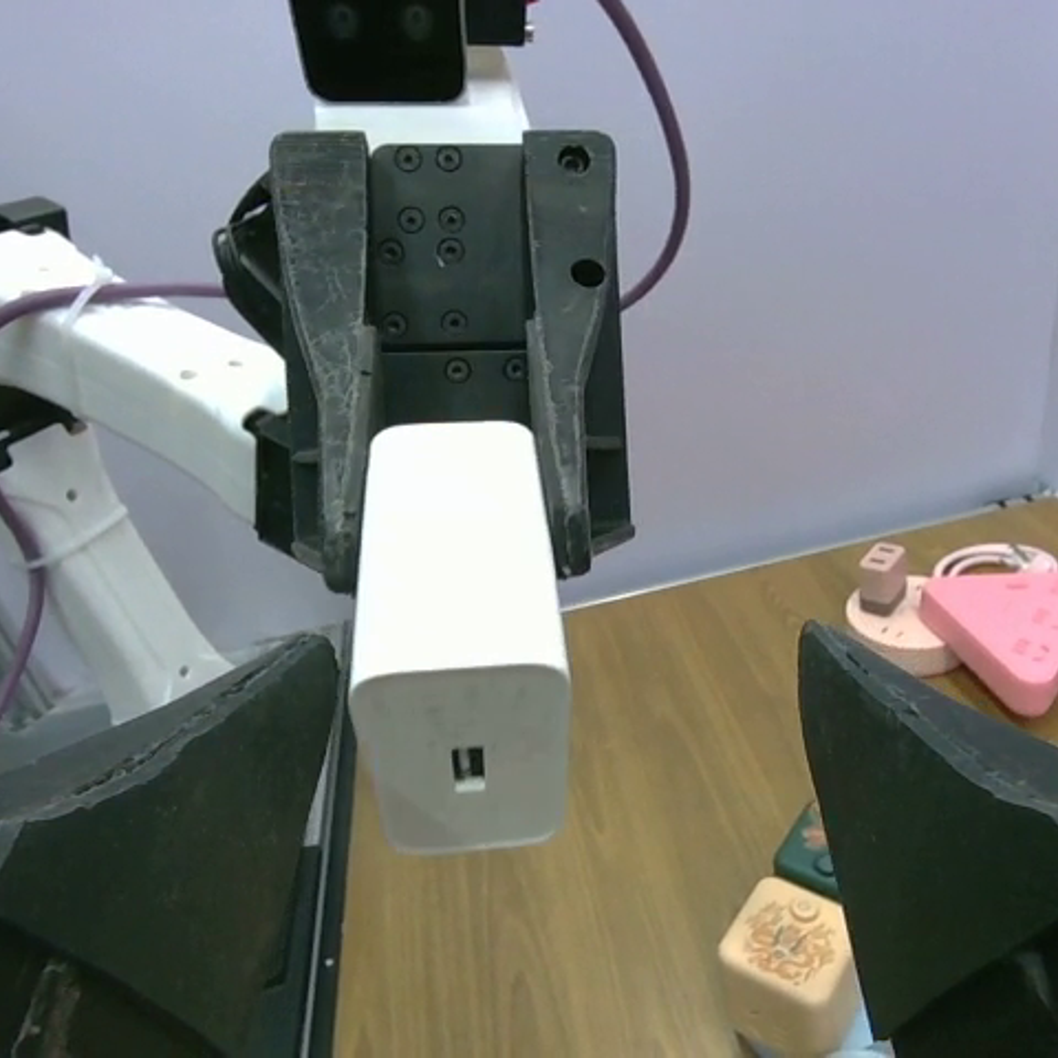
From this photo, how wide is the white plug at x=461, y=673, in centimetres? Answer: 3.0 cm
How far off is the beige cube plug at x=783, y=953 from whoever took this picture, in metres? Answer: 0.404 m
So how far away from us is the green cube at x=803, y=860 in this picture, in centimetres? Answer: 44.9 cm
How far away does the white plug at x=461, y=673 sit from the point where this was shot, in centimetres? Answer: 12.4 cm
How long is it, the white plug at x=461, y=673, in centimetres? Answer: 7.5 cm
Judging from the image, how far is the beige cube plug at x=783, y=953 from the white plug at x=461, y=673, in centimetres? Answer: 34.7 cm
